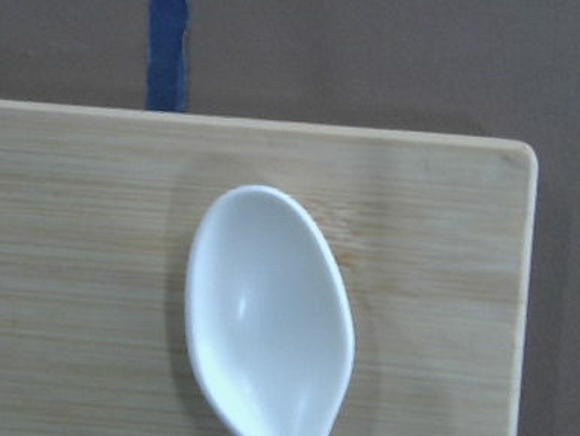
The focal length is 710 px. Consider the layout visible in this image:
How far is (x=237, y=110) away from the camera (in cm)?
16.5

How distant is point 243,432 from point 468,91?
0.091 m

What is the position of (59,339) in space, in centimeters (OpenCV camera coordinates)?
(-4.9, 2.6, 15.0)

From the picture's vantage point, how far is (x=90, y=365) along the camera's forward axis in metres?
0.151

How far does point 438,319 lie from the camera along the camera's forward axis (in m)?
0.152

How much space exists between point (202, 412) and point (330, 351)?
0.103 ft

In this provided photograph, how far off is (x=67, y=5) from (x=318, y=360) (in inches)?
3.93

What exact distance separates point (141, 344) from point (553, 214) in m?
0.098

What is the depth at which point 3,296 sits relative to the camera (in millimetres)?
150

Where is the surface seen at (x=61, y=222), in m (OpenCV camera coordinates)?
(-0.049, 0.001, 0.149)

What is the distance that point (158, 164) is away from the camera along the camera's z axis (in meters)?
0.150

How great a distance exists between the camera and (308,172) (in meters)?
0.151

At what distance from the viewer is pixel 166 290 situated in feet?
0.494

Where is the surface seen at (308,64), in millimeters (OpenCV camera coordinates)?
(4, -36, 165)

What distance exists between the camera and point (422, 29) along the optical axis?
6.53 inches

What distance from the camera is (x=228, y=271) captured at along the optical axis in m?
0.143

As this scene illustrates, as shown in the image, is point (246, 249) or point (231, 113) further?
point (231, 113)

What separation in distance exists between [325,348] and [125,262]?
0.046 metres

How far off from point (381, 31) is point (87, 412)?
108mm
